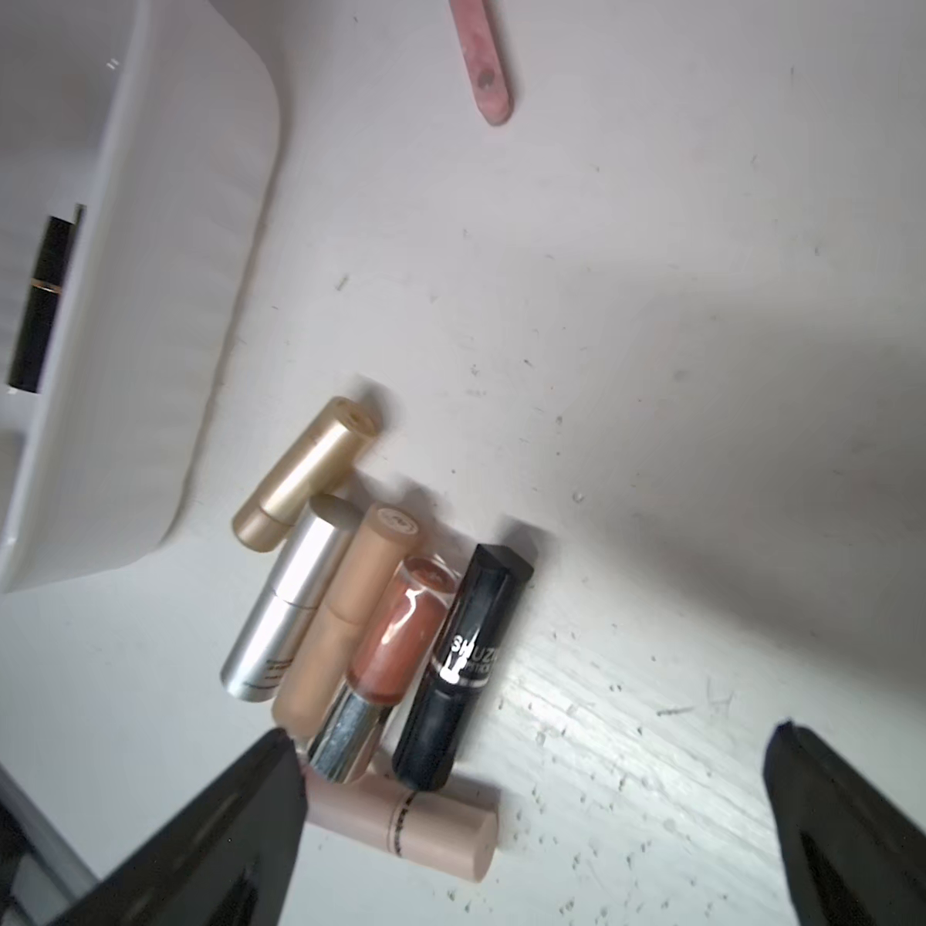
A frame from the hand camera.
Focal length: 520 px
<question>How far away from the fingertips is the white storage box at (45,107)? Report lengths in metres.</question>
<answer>0.351 metres.</answer>
